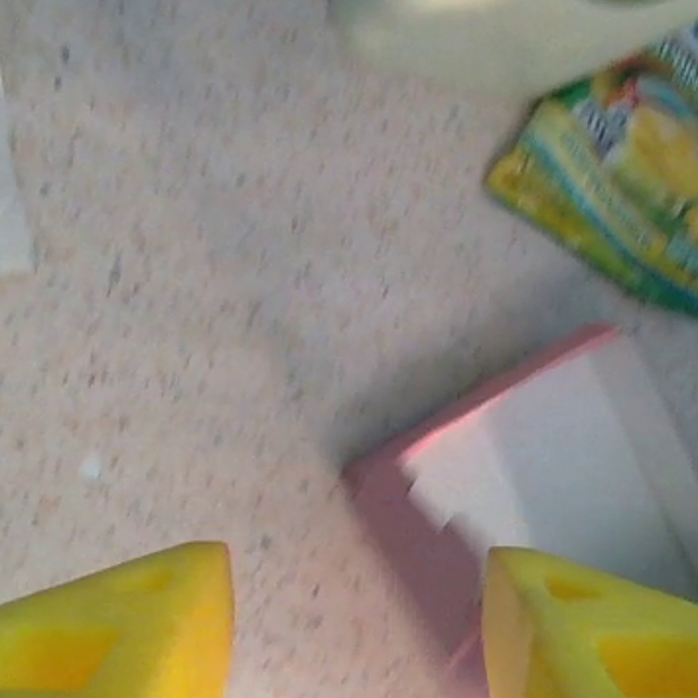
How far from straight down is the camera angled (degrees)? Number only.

25

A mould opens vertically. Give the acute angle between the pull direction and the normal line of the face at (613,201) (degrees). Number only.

24

